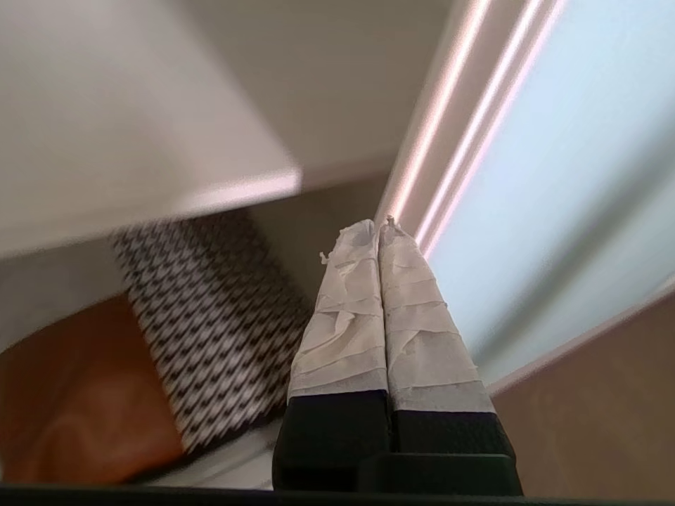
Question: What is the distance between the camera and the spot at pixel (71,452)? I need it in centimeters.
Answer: 47.1 cm.

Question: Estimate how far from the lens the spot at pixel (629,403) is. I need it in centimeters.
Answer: 90.9 cm.

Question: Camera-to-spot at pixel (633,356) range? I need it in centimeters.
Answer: 99.2 cm.

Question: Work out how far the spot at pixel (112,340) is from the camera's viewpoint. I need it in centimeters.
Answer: 56.1 cm.

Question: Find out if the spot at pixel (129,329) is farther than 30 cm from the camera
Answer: Yes.

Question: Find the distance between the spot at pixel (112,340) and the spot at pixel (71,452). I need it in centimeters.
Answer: 13.6 cm.

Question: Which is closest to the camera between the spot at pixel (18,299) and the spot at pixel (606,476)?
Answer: The spot at pixel (18,299).

